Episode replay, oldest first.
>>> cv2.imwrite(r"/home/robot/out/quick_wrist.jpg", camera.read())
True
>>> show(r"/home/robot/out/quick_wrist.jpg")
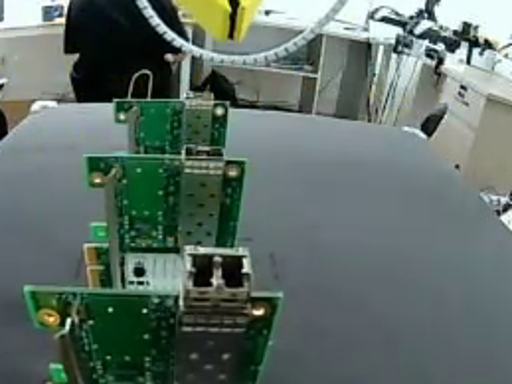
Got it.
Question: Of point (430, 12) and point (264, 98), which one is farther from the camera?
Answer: point (264, 98)

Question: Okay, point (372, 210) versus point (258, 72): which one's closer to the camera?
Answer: point (372, 210)

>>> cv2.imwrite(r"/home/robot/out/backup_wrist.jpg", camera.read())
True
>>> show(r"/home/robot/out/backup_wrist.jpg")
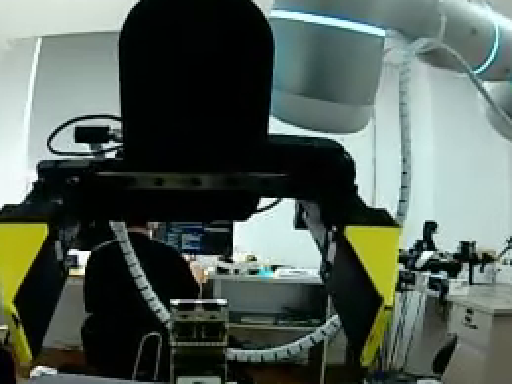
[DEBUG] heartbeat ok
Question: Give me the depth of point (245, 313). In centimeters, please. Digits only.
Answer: 282

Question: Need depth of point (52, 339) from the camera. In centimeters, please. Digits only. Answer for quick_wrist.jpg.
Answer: 24

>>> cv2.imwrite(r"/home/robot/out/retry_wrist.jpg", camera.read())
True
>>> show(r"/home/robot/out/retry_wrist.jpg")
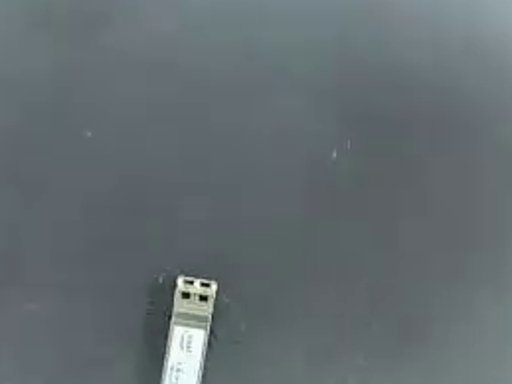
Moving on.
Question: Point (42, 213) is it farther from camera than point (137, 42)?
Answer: No.

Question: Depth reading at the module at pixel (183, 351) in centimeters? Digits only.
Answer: 13

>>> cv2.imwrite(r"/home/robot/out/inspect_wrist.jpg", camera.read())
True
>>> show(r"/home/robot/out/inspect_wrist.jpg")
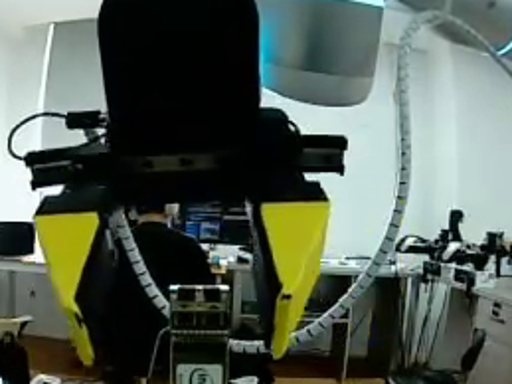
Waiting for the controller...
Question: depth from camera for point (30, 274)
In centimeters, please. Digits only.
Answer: 281

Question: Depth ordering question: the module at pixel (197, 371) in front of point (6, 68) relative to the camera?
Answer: Yes.

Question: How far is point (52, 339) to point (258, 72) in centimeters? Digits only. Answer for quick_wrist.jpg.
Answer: 279

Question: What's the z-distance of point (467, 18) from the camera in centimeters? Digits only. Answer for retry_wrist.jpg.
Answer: 22

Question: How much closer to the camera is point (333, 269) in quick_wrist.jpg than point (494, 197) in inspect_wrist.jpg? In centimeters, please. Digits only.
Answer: 252

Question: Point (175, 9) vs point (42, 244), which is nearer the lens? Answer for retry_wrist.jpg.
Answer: point (42, 244)

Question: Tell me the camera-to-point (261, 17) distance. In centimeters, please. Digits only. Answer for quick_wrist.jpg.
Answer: 253

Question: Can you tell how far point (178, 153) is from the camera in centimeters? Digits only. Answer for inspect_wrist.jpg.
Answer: 18

